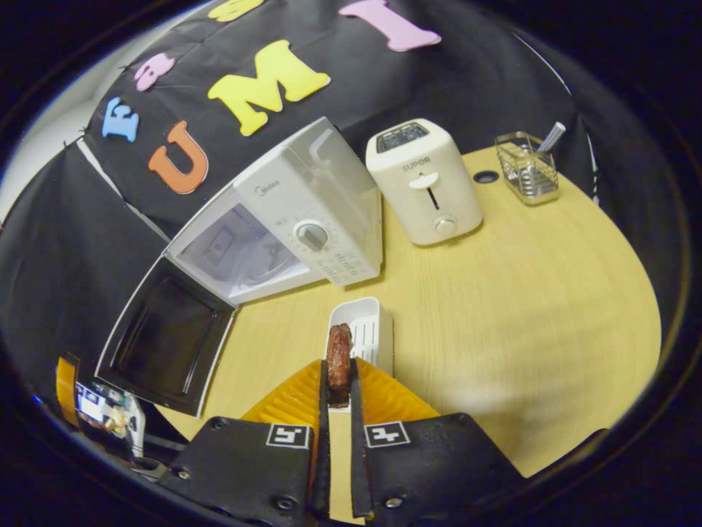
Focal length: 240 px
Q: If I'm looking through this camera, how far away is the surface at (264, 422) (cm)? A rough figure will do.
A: ~6 cm
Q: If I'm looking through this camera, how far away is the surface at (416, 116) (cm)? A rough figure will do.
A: ~52 cm
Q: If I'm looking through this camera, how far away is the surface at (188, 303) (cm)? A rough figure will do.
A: ~42 cm
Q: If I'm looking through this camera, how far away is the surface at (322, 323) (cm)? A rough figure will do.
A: ~35 cm
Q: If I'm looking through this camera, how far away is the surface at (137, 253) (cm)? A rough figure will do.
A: ~75 cm
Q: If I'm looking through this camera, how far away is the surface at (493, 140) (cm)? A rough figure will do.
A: ~50 cm
